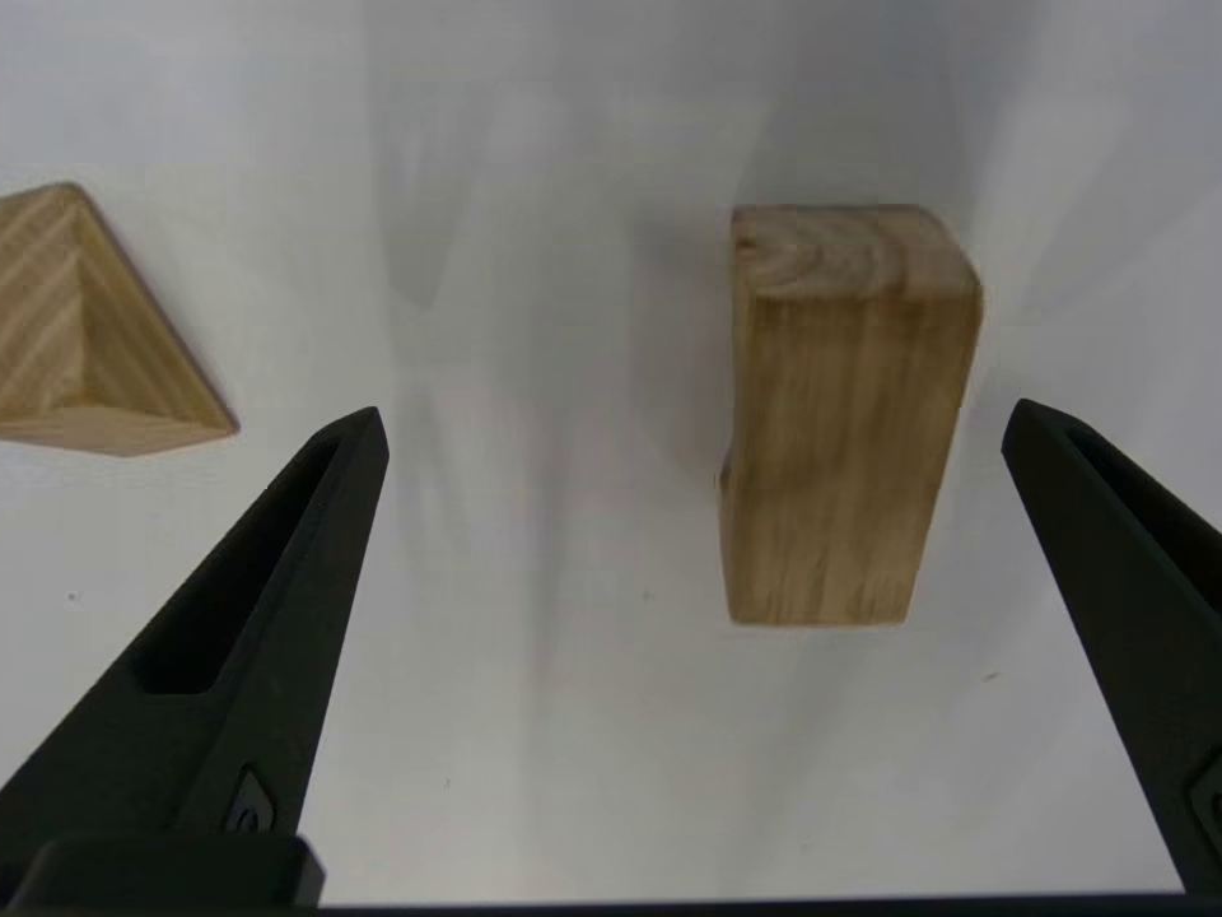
<question>How wide should I open the fingers to get around the chunky tan wooden arched block located at (845,406)?
A: 0.018 m
B: 0.030 m</question>
<answer>B: 0.030 m</answer>
<question>Report the longest visible dimension of the chunky tan wooden arched block located at (845,406).
A: 0.066 m
B: 0.140 m</question>
<answer>A: 0.066 m</answer>
<question>Please report the distance between the lens and the small tan wooden triangular prism located at (66,325).
A: 0.252 m
B: 0.121 m
C: 0.524 m
D: 0.058 m</question>
<answer>B: 0.121 m</answer>
